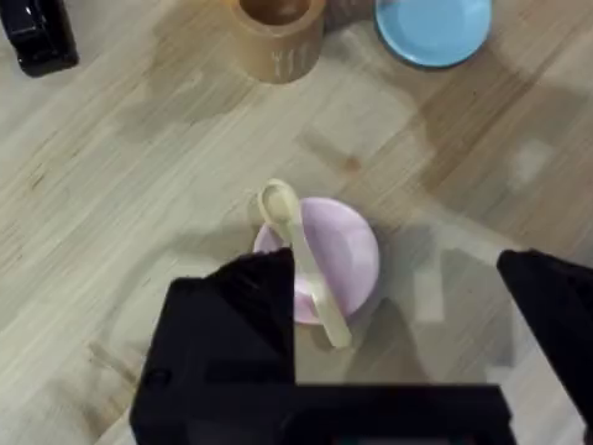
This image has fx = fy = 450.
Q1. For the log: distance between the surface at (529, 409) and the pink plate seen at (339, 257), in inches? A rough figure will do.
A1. 6 inches.

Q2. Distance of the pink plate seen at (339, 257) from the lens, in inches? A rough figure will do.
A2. 11 inches.

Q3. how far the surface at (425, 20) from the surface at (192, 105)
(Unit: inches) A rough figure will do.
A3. 7 inches.

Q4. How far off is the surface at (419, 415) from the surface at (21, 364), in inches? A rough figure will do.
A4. 11 inches.

